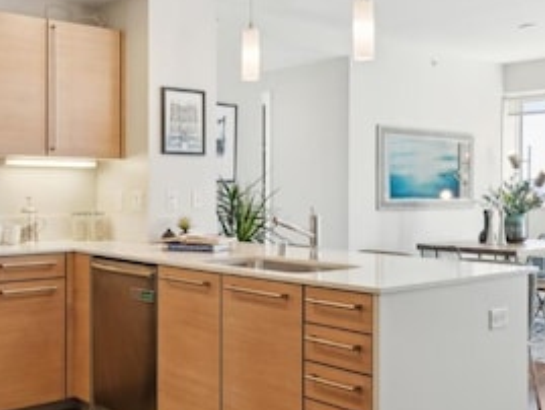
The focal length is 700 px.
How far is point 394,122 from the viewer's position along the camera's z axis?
6.73 metres

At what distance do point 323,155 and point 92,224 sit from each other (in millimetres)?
2723

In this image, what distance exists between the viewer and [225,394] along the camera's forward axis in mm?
2857

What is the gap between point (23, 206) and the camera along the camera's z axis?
13.9 ft

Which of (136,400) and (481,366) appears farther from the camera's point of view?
(136,400)

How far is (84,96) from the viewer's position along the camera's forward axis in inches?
164

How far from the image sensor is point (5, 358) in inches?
139

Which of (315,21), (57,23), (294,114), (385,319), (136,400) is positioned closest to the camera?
(385,319)

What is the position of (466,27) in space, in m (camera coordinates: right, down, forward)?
(1.60, -1.48, 6.16)

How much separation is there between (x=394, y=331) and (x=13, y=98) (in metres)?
2.59

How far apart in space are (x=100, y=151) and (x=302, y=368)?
2264 millimetres

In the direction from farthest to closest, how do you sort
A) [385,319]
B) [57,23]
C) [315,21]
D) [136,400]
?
[315,21]
[57,23]
[136,400]
[385,319]

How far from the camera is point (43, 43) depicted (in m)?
3.97

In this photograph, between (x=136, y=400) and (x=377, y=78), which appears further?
(x=377, y=78)

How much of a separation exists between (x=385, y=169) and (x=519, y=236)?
1284 mm

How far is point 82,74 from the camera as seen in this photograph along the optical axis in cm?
416

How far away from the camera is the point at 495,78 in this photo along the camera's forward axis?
7.98 meters

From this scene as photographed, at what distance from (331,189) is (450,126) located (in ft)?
5.43

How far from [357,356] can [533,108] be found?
21.2 feet

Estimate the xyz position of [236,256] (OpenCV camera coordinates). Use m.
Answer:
(-0.19, 0.25, 3.43)

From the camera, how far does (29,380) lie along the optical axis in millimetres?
3645

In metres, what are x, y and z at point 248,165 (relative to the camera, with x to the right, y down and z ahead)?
(-0.26, -0.38, 6.92)

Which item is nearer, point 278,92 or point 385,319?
point 385,319
